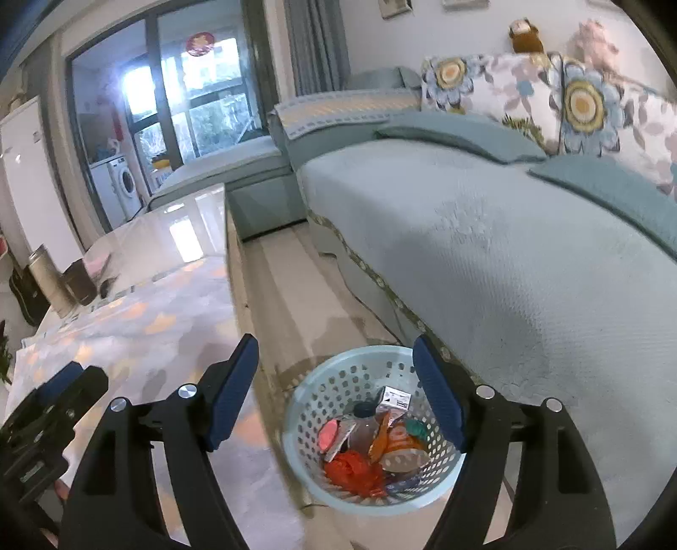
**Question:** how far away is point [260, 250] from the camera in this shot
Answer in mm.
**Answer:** ~1202 millimeters

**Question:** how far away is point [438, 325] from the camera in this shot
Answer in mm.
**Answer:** ~433 millimeters

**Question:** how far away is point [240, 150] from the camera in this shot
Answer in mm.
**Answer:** ~1284 millimeters

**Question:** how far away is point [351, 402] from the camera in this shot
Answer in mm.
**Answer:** ~454 millimeters

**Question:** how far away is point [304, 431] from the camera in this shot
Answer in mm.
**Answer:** ~345 millimeters

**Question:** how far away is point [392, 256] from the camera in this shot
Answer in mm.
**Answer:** ~515 millimeters

